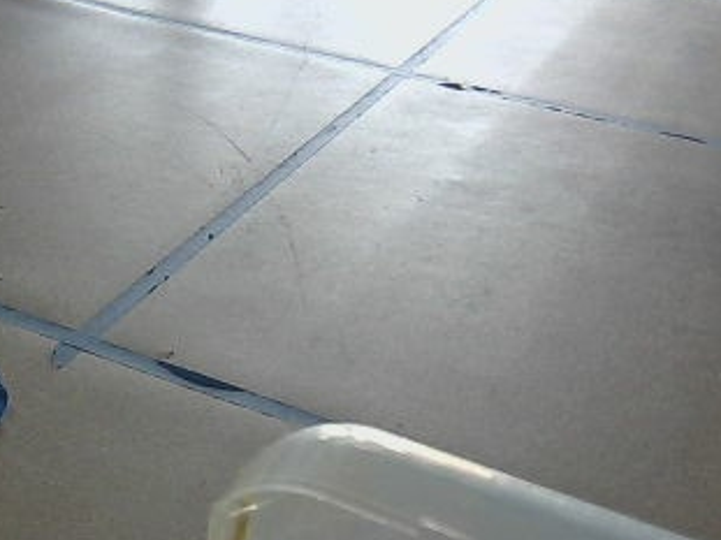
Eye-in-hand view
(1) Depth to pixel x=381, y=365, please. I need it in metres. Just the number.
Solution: 0.454
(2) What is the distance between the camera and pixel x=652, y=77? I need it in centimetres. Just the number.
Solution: 83.4
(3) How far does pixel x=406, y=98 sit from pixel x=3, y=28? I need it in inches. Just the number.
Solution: 11.8
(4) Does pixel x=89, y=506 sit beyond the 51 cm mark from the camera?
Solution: no
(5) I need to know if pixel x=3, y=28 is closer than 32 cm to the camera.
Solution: no
